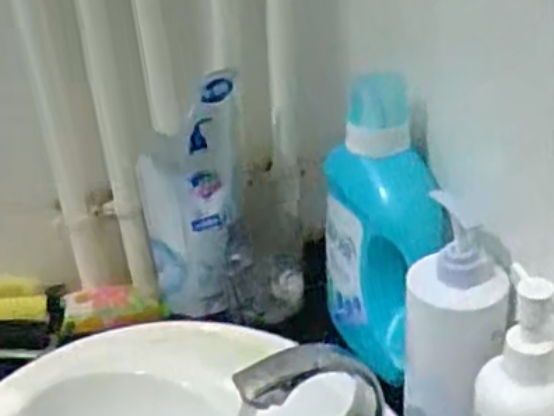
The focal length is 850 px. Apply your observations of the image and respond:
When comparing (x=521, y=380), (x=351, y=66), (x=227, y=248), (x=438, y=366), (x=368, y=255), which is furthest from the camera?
(x=351, y=66)

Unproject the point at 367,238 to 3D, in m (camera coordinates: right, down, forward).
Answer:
(0.084, 0.028, 0.788)

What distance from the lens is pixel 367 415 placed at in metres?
0.656

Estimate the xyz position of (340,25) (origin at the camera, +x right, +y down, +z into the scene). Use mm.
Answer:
(71, -201, 948)

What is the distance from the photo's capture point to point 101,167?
914 millimetres

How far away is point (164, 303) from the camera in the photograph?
0.921m

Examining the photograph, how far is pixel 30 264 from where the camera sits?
39.49 inches

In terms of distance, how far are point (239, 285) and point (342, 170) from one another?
18.6cm

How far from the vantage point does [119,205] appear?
3.095 feet

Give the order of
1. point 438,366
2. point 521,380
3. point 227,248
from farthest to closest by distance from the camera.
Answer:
point 227,248 → point 438,366 → point 521,380

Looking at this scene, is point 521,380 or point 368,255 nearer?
point 521,380

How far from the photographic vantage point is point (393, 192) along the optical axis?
0.787 meters

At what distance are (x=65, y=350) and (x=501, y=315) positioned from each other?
0.448 metres

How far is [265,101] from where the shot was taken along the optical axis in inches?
35.68

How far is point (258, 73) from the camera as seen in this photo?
34.38 inches

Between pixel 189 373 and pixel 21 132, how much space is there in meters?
0.305

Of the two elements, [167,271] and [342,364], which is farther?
[167,271]

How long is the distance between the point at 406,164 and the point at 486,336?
0.589 ft

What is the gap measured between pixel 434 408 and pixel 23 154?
49.7cm

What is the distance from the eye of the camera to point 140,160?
35.01 inches

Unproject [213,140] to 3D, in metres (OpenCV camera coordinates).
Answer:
(-0.066, -0.070, 0.894)

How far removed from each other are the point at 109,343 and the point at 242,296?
146mm
